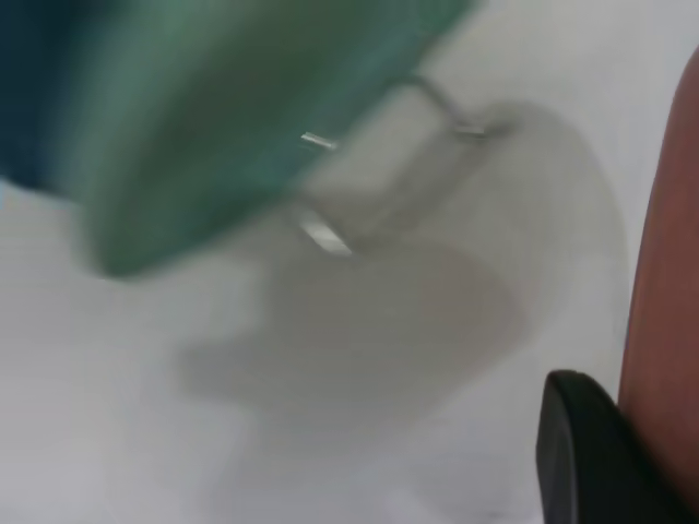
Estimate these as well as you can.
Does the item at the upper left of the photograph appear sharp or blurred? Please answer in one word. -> Blurred
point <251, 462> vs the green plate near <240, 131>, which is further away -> Point <251, 462>
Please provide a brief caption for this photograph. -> Green object and metal wires over a pale surface
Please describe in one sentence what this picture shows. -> The picture shows a close, blurred view of a green, plate-like object beside shiny metal wire pieces above a pale surface with soft shadows, with a reddish-brown object and a black tip at the right.
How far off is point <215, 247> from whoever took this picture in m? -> 0.326 metres
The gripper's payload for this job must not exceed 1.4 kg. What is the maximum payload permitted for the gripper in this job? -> The maximum permitted payload is 1.4 kg.
